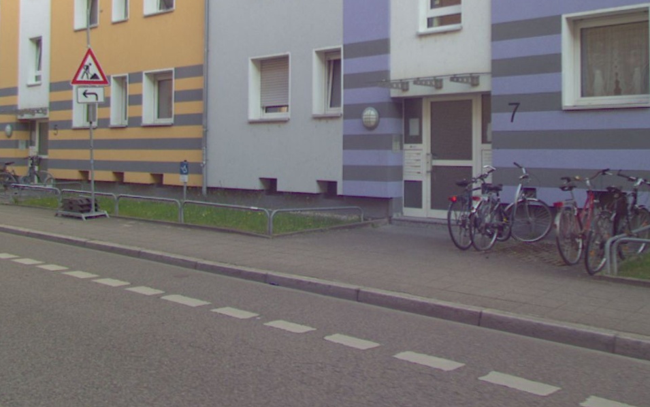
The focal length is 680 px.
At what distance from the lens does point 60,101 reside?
19753mm

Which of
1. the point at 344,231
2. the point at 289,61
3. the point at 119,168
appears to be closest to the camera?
the point at 344,231

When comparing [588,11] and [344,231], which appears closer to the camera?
[588,11]

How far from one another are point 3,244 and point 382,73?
23.0 ft

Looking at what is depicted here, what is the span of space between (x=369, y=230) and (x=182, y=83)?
6756mm

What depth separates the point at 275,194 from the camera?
14620 mm

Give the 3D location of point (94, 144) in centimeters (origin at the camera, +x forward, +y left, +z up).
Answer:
(1864, 634, 160)

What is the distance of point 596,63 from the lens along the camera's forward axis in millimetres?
9943

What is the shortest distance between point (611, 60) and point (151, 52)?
1125 centimetres

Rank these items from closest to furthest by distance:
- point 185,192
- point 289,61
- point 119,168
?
point 289,61 → point 185,192 → point 119,168

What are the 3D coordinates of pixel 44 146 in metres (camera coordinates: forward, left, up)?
(21.40, 8.86, 1.77)

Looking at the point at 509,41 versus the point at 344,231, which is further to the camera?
the point at 344,231

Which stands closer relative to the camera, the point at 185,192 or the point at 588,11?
the point at 588,11

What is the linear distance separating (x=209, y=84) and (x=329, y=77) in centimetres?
332

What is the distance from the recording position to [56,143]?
1992cm

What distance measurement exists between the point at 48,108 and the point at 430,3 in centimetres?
1341

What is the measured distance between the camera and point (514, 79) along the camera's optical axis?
10.4 meters

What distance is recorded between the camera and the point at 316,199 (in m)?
13.7

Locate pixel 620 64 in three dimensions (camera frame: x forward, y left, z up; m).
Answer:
(9.70, -4.29, 1.96)

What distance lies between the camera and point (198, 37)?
15.7m

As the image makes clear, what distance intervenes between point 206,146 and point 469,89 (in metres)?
6.90

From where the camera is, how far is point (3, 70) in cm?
2203

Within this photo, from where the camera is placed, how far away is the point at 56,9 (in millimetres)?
19785
